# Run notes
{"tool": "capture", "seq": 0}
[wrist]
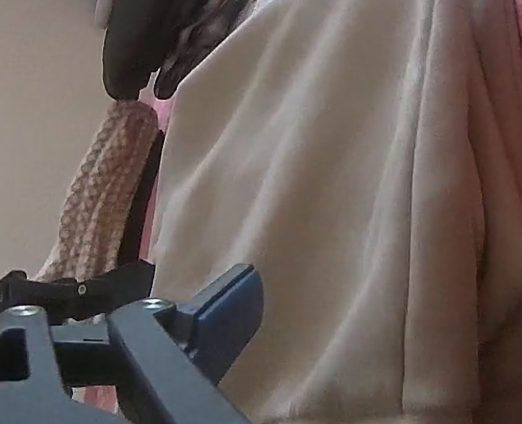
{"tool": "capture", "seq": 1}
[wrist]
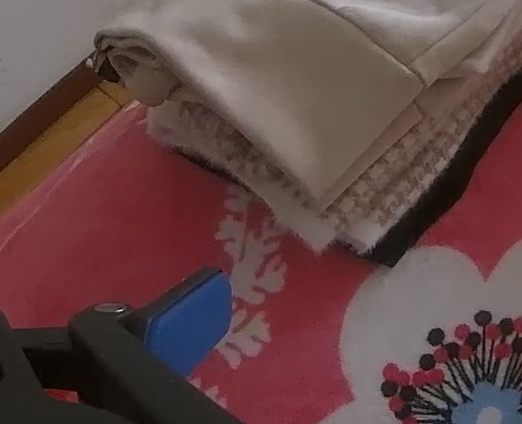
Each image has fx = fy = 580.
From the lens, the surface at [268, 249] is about 34.7 cm away.
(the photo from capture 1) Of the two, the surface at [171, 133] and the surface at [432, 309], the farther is the surface at [171, 133].
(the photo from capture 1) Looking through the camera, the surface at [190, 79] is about 28.4 cm away.
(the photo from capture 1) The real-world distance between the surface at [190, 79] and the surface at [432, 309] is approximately 17.2 cm.
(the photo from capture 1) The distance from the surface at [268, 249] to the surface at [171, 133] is 11.0 cm.
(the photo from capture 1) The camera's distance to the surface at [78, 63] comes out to 118.3 cm.
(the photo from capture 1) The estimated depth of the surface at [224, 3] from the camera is 29.8 cm.
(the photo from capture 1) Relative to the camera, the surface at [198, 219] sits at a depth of 37.7 cm.
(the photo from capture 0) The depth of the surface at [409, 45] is 15.4 cm.
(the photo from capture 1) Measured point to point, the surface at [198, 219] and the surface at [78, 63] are 93.2 cm apart.
